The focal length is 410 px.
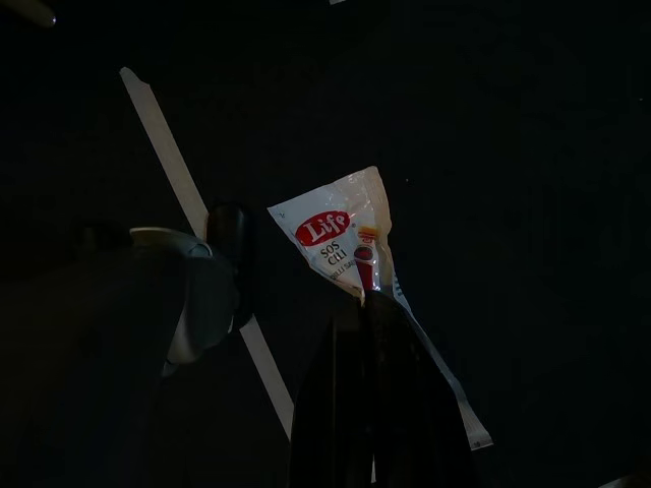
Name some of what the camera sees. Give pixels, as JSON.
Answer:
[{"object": "chili sauce sachet", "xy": [342, 231]}]

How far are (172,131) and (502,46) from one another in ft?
1.645

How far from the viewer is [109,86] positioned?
58.5 cm

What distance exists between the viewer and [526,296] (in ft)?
2.132

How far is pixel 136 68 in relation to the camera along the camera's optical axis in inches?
22.95

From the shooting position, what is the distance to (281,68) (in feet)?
1.950

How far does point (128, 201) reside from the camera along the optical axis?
61.7 centimetres

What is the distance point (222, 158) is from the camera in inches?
24.06

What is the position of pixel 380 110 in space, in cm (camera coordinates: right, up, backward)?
(8.1, 19.1, -60.8)

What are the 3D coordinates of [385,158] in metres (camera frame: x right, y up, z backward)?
(0.088, 0.122, -0.618)

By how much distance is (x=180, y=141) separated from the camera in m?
0.605

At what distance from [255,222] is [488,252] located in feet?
1.195

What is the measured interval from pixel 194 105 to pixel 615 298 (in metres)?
0.710

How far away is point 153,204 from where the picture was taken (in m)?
0.619

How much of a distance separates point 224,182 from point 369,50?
0.288 meters
